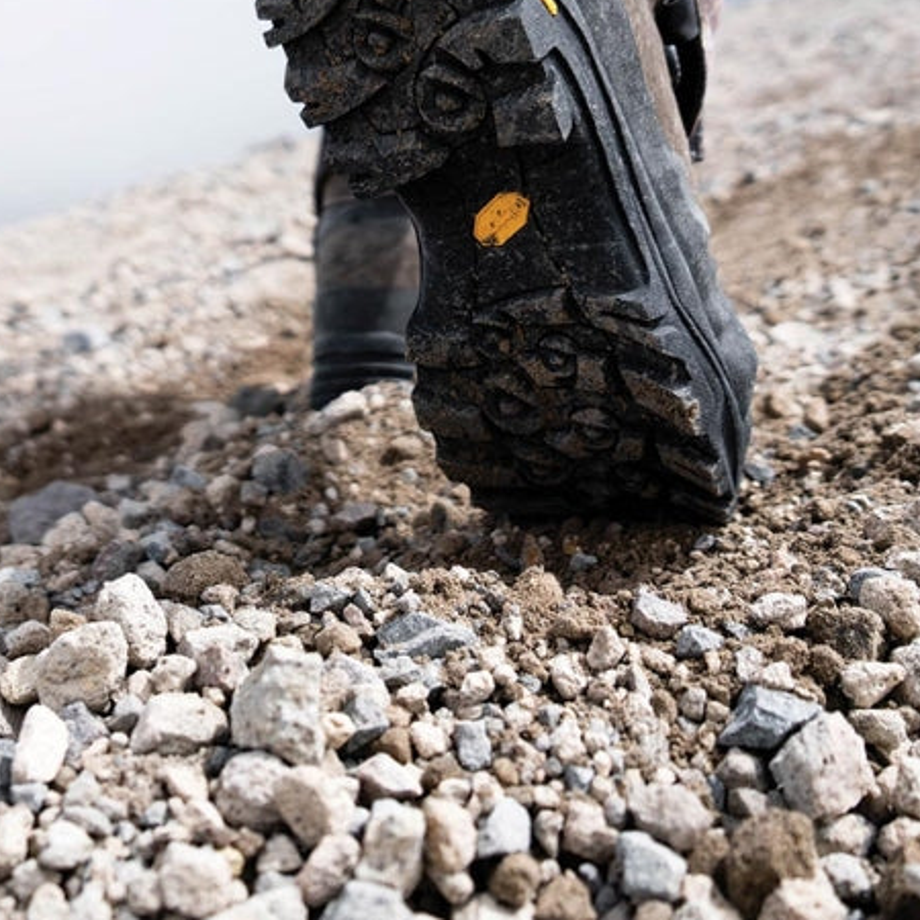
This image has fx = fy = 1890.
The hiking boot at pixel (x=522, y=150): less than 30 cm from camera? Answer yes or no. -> no
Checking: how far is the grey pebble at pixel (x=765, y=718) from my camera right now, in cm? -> 61.6 cm
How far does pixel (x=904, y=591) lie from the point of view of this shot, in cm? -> 65.9 cm
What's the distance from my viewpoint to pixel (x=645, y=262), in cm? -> 69.3 cm
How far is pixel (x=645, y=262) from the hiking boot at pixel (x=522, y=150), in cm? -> 6.3 cm
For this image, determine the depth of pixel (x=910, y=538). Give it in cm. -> 69.6 cm
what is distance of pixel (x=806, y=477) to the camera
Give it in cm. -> 78.9 cm
